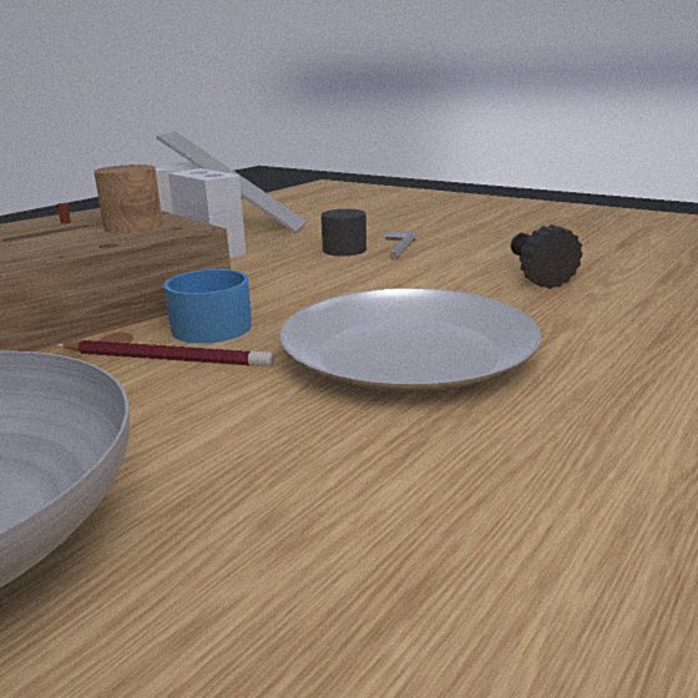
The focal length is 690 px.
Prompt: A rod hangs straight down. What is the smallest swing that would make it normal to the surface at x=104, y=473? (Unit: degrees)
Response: 82 degrees.

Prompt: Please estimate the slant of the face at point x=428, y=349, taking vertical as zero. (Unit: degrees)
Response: 90 degrees.

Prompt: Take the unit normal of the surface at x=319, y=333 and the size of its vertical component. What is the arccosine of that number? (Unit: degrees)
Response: 31 degrees.

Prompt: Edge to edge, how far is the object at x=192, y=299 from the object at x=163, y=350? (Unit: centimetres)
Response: 2.3 centimetres.

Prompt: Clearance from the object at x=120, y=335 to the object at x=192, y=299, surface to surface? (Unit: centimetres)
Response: 2.5 centimetres.

